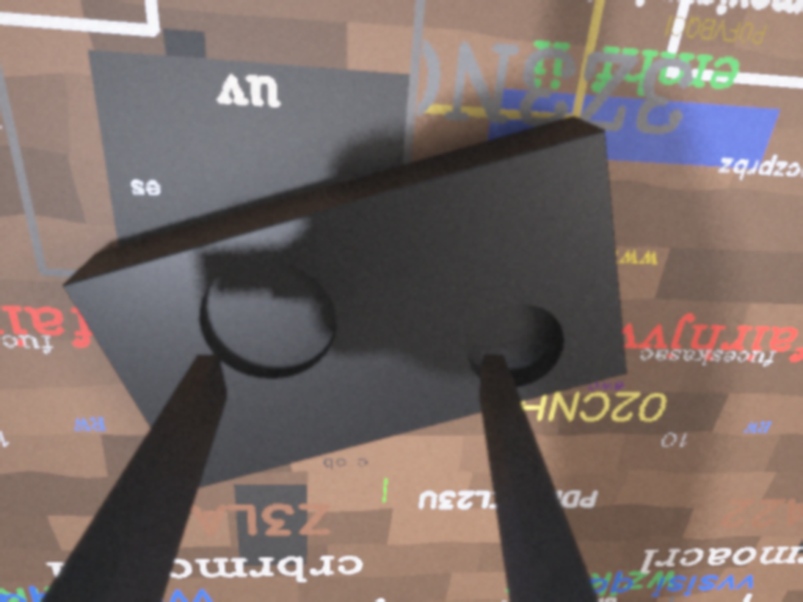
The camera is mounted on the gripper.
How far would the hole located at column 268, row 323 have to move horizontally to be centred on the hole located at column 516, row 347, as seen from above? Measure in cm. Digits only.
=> 7
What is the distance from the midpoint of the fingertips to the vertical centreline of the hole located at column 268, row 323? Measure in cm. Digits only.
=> 2
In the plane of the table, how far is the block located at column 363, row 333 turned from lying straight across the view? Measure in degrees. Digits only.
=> 15
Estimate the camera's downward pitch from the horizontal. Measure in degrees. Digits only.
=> 63
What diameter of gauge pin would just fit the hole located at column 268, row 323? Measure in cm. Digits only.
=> 4
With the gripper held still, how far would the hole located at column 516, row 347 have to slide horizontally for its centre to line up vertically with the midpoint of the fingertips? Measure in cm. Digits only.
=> 5
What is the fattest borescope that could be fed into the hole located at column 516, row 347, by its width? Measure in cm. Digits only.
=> 3
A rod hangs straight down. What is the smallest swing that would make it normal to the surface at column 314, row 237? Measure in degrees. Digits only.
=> 0
